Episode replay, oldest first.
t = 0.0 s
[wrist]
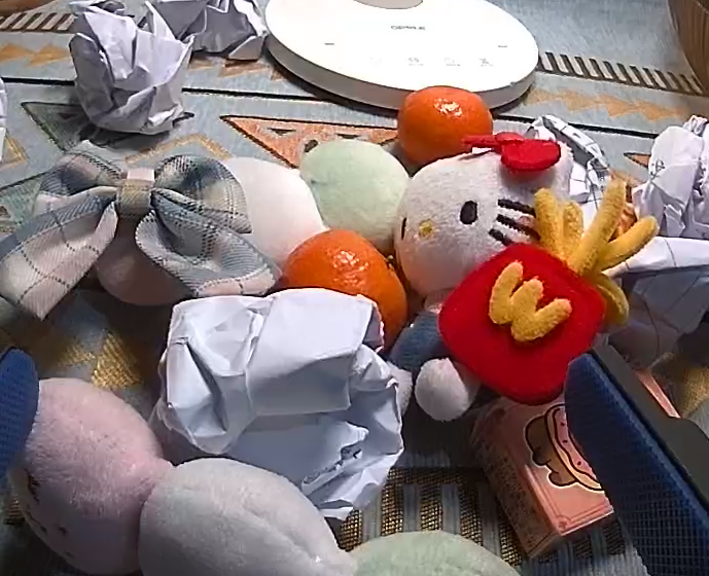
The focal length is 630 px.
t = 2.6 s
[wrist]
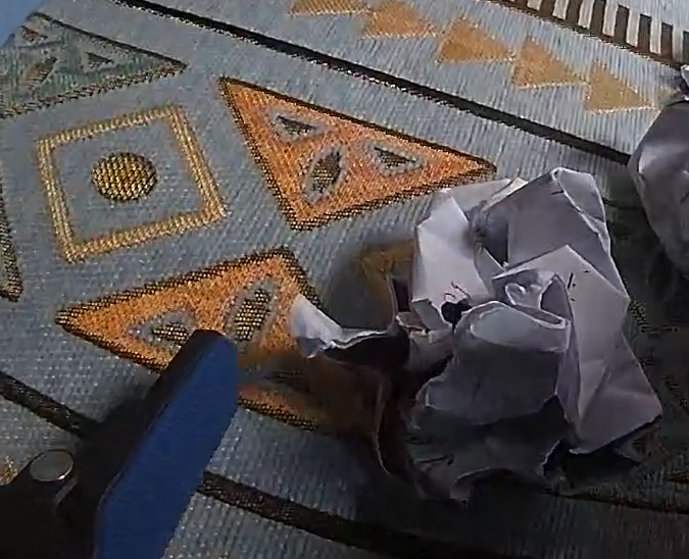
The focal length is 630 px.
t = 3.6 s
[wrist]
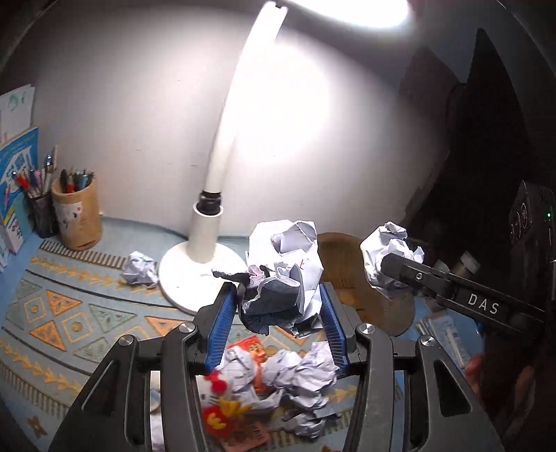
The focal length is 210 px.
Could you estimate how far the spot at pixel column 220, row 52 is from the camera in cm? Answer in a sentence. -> Along the camera's viewing axis, the spot at pixel column 220, row 52 is 22.2 cm out.
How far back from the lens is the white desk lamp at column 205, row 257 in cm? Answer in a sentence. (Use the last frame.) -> The distance from the camera to the white desk lamp at column 205, row 257 is 34.7 cm.
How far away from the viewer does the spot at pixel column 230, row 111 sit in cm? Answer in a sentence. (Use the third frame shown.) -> Relative to the camera, the spot at pixel column 230, row 111 sits at a depth of 21.9 cm.
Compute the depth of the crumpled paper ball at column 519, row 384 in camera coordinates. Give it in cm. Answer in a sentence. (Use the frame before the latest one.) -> In camera coordinates, the crumpled paper ball at column 519, row 384 has a depth of 9.7 cm.
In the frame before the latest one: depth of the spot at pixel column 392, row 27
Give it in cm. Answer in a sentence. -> Measured from the camera, the spot at pixel column 392, row 27 is 20.1 cm away.
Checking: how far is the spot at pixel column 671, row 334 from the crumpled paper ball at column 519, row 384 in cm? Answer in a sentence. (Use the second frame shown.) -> The spot at pixel column 671, row 334 and the crumpled paper ball at column 519, row 384 are 8.7 cm apart.
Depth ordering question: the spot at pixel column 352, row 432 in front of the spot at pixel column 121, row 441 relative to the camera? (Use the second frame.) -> No
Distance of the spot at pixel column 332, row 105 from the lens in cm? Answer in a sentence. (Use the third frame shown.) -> By my estimate, the spot at pixel column 332, row 105 is 30.3 cm from the camera.
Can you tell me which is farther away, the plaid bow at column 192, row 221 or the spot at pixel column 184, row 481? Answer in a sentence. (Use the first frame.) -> Of the plaid bow at column 192, row 221 and the spot at pixel column 184, row 481, the one with the larger depth is the plaid bow at column 192, row 221.
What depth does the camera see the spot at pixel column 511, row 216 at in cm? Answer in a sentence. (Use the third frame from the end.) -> Along the camera's viewing axis, the spot at pixel column 511, row 216 is 16.0 cm out.
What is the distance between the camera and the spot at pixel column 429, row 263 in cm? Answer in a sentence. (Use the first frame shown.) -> Relative to the camera, the spot at pixel column 429, row 263 sits at a depth of 17.3 cm.
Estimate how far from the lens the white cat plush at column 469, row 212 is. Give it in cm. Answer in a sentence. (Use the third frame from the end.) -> Seen from the camera, the white cat plush at column 469, row 212 lies at a depth of 16.5 cm.
